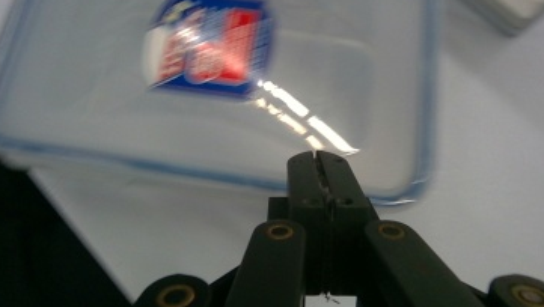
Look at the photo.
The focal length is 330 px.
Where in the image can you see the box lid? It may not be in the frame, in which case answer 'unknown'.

x=217, y=86

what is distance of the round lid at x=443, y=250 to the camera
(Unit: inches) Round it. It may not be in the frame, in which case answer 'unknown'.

unknown

